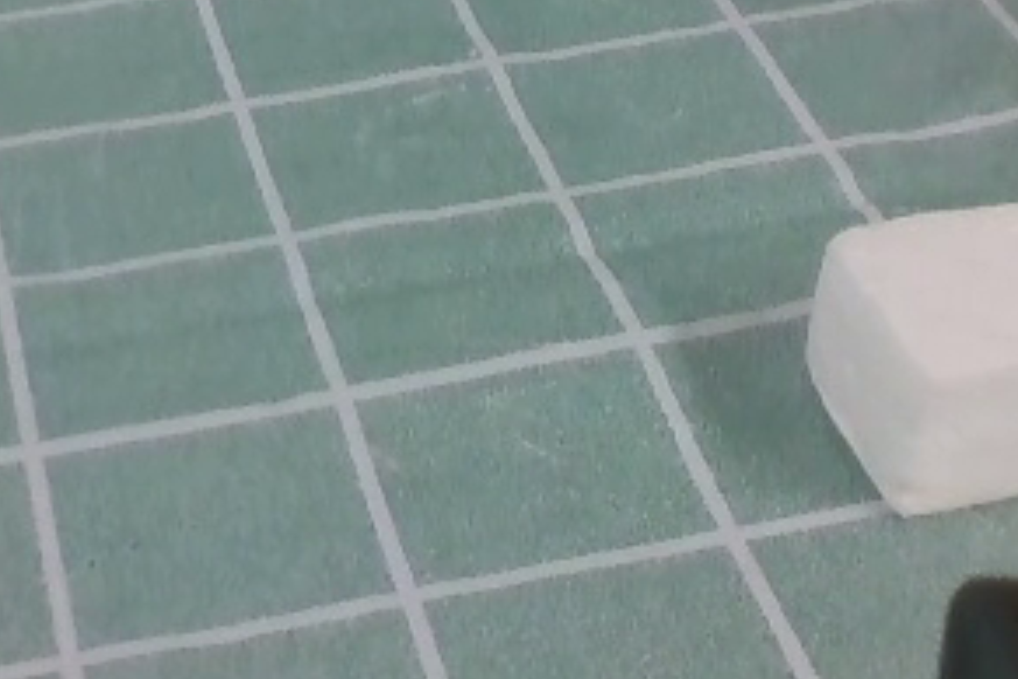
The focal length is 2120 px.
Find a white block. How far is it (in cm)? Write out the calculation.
Pixel: (970, 348)
Opposite edges: (944, 213), (1001, 498)
Size in the image = sqrt((1001 - 944)^2 + (498 - 213)^2) = 291 px
Actual size ≈ 4.4 cm
Depth = focal length * actual size / size in the image = 2120 * 4.4 / 291 = 32.1 cm
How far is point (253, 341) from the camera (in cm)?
35.5
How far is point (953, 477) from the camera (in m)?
0.315
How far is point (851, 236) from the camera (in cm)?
32.4
